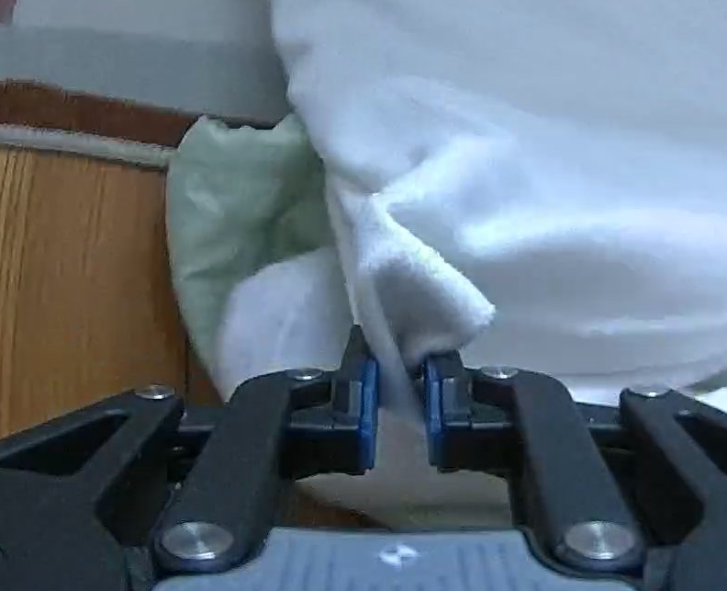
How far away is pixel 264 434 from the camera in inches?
3.39

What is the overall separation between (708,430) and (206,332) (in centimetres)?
18.8

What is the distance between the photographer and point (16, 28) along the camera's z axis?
0.823 feet

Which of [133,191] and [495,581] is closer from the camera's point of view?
[495,581]

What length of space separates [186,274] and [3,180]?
8.6 centimetres

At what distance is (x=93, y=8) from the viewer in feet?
0.876

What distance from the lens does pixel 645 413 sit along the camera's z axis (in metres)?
0.088

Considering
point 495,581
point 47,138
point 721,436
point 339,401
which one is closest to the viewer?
point 495,581

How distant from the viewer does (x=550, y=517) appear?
0.218ft

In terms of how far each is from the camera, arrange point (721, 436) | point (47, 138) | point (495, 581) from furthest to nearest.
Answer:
point (47, 138), point (721, 436), point (495, 581)

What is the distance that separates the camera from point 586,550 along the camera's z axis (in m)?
0.062

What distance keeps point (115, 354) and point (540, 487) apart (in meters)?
0.208

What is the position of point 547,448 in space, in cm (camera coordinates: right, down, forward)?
(2.2, 1.9, 8.2)

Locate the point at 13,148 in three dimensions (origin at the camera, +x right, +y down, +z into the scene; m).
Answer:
(-0.142, -0.054, 0.246)

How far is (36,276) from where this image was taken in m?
0.241

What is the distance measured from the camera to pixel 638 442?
0.284 ft

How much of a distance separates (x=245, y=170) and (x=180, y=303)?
5.6 cm

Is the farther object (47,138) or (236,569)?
(47,138)

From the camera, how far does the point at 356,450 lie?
100 mm

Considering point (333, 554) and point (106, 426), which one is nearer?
point (333, 554)

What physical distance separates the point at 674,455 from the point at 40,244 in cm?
23.7

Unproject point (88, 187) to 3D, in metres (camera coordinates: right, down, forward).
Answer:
(-0.111, -0.041, 0.257)
